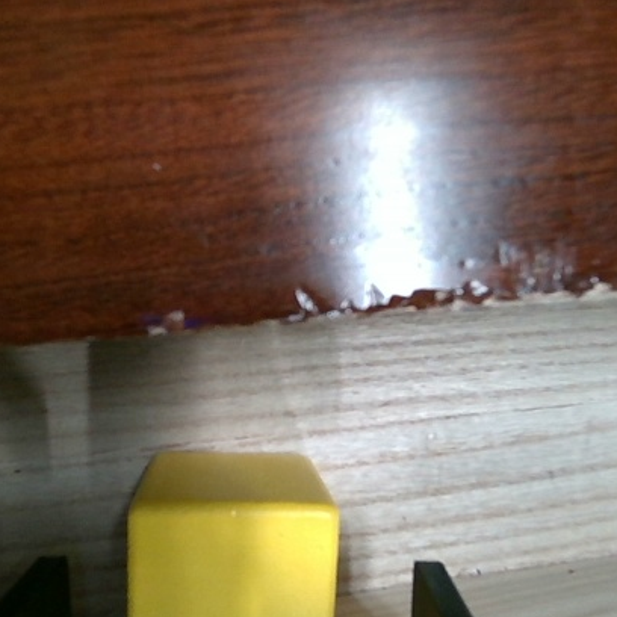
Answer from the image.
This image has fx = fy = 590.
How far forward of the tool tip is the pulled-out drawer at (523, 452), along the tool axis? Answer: roughly 31mm
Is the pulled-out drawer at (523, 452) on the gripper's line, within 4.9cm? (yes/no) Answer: no
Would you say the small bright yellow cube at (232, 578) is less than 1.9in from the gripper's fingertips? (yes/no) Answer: yes
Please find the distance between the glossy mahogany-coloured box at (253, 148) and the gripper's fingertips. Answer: roughly 118mm
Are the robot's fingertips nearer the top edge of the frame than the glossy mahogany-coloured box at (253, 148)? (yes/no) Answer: no
